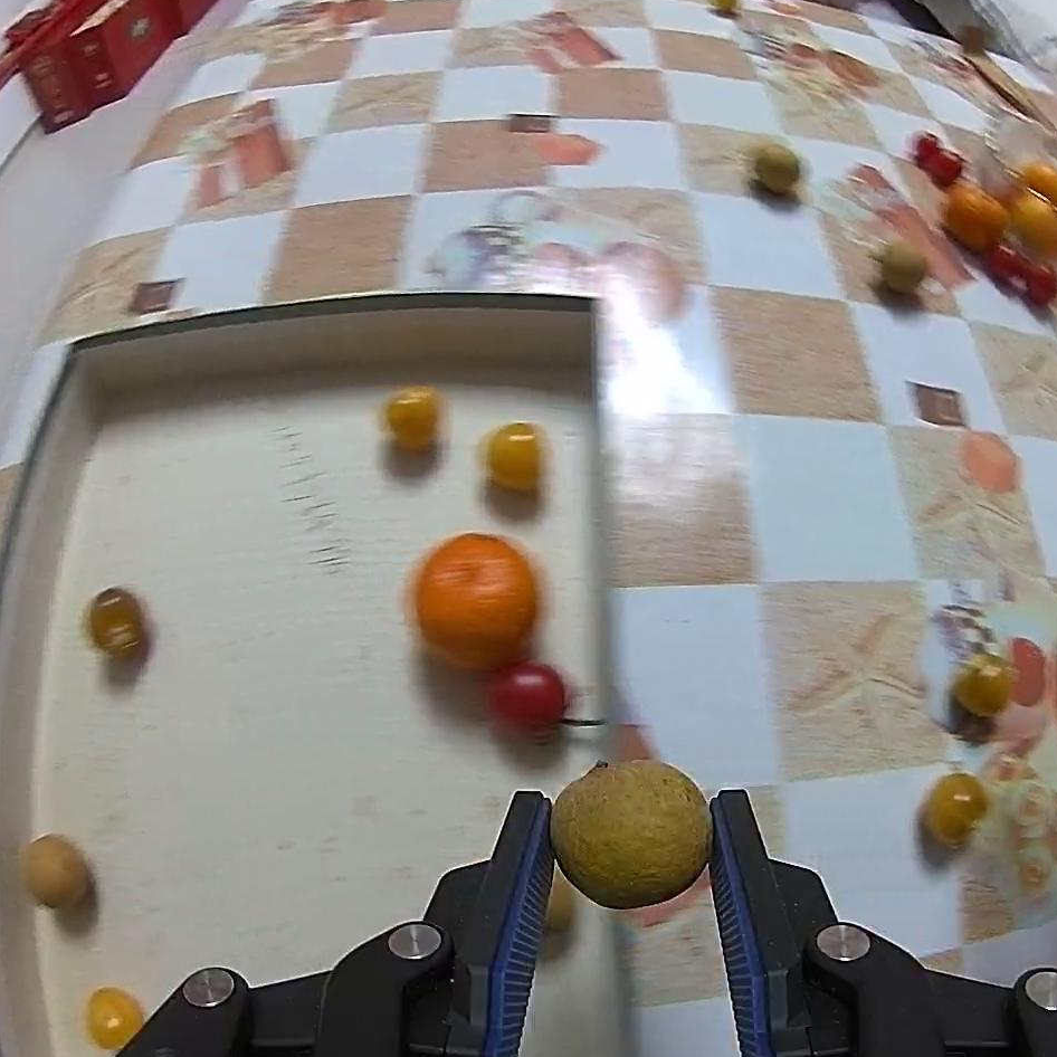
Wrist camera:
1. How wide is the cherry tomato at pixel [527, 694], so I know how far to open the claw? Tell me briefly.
2.1 centimeters
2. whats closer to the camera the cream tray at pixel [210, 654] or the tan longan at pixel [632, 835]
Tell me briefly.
The tan longan is closer to the camera.
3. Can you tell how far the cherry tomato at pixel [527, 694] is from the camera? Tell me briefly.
I'd estimate 18.8 centimeters.
